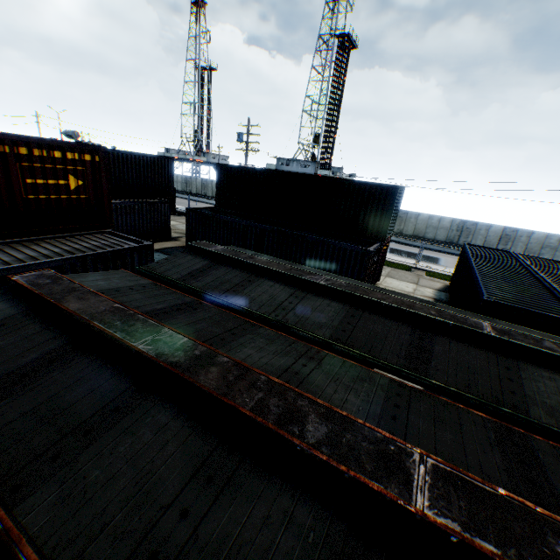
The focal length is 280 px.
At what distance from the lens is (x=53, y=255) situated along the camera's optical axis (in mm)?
8008

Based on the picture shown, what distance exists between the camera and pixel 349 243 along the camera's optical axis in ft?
47.5

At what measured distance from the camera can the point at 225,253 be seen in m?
6.88

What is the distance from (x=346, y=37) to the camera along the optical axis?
40.3m

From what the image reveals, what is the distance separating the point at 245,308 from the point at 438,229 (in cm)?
3495

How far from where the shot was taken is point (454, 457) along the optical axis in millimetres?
2529

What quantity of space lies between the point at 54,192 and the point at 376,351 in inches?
429

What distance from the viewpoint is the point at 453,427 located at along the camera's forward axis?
2945 millimetres

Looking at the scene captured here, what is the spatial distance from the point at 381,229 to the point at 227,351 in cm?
1379

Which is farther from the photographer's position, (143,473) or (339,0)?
(339,0)

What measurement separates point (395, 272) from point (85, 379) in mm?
20981

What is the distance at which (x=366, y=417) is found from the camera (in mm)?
2824

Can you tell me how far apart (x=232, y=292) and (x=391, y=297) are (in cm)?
312

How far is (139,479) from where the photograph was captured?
6.90 ft

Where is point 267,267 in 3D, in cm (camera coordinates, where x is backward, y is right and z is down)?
(-624, -28, -28)

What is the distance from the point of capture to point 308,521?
192cm

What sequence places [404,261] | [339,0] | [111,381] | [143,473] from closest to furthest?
[143,473]
[111,381]
[404,261]
[339,0]

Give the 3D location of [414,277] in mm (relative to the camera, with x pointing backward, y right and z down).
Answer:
(-20203, 9691, -158)

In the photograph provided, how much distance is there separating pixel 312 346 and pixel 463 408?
197cm

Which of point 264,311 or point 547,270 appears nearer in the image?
point 264,311

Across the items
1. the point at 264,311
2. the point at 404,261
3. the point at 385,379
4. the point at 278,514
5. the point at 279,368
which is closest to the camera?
the point at 278,514

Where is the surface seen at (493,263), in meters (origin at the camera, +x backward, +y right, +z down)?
(-14.08, 10.71, -0.81)
